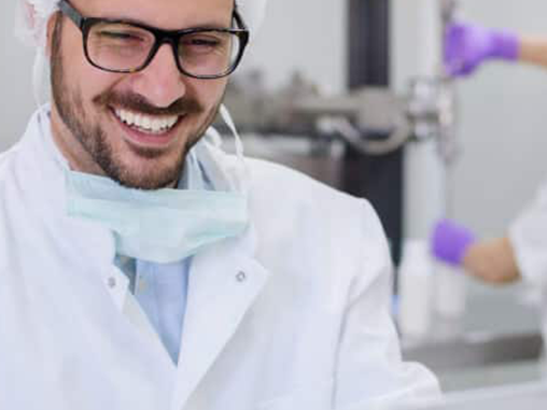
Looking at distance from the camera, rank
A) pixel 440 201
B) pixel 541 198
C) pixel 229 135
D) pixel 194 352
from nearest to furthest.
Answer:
pixel 194 352
pixel 541 198
pixel 229 135
pixel 440 201

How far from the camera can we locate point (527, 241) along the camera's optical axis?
6.57ft

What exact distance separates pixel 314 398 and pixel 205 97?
0.98ft

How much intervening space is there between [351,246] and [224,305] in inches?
7.2

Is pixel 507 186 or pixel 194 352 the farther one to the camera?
pixel 507 186

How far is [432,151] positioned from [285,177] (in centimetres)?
205

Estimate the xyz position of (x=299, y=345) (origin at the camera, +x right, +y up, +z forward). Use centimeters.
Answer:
(3, -14, 125)

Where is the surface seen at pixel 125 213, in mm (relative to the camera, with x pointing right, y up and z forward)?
(-133, -8, 1184)

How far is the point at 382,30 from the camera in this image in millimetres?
2539

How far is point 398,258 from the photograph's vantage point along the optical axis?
2.35 meters

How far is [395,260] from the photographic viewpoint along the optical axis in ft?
7.73

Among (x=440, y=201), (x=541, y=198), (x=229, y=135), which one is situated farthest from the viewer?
(x=440, y=201)

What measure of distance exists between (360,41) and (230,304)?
4.72 feet

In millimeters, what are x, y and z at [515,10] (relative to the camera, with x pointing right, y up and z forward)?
(640, 516, 3392)

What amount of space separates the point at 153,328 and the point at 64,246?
11 centimetres

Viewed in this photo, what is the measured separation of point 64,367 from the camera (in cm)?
117

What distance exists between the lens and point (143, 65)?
114 cm

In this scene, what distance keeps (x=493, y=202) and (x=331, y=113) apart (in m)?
1.28

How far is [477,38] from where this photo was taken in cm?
233

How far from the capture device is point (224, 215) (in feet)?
3.98

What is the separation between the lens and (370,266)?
51.4 inches

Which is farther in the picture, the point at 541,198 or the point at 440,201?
the point at 440,201
